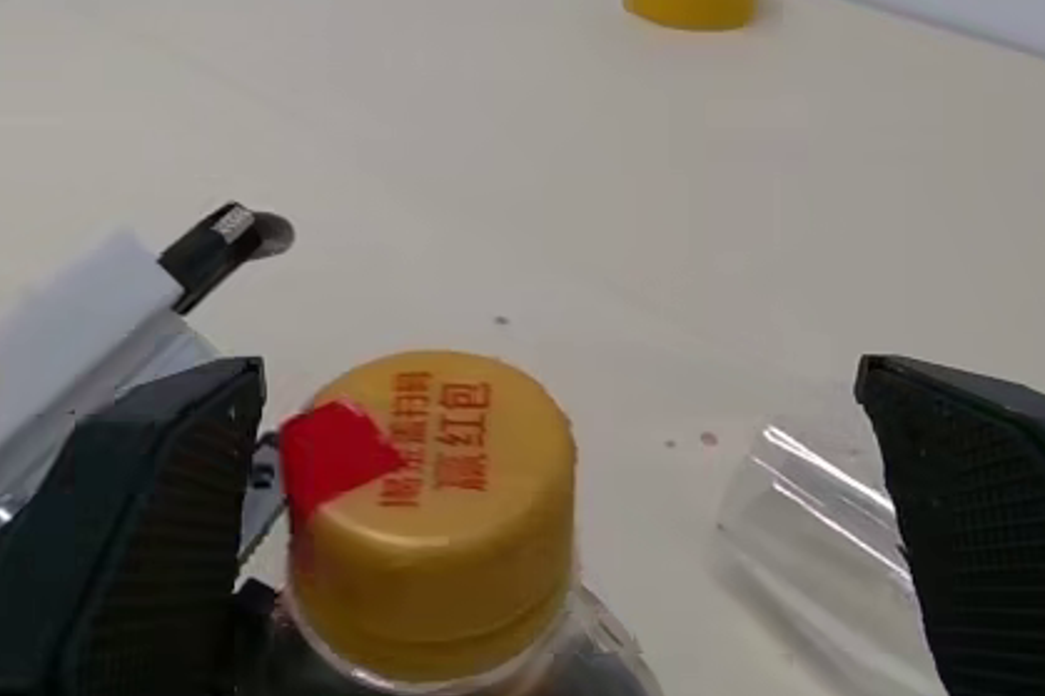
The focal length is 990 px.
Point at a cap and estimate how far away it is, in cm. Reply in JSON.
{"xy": [432, 570], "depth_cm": 8.6}
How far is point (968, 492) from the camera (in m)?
0.083
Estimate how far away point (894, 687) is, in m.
0.262
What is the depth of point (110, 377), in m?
0.127
